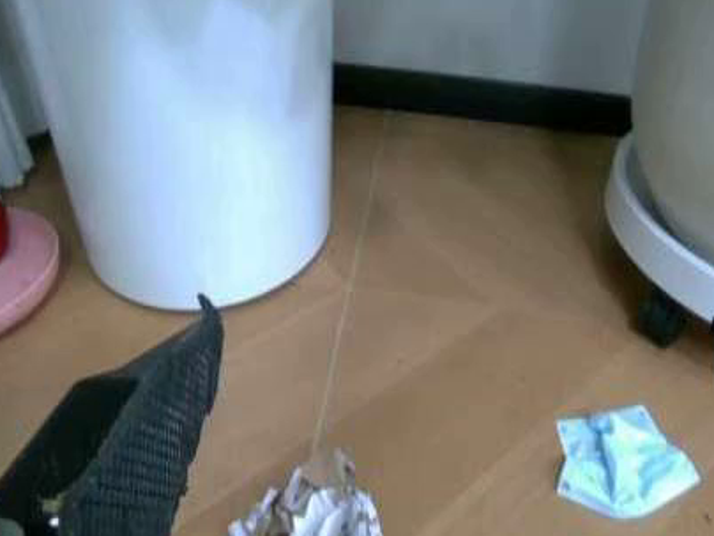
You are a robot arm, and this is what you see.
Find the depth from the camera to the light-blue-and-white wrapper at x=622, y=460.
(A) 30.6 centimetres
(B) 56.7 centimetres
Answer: B
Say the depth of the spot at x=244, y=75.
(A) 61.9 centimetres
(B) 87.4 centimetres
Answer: A
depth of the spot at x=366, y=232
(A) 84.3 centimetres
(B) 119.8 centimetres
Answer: A
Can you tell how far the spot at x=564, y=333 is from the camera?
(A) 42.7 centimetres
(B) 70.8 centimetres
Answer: B
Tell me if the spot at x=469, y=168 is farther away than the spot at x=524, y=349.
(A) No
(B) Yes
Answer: B
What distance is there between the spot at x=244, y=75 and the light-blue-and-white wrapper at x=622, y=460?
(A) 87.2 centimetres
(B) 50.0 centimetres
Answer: B
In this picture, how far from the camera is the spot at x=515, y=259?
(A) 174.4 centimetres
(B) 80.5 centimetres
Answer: B
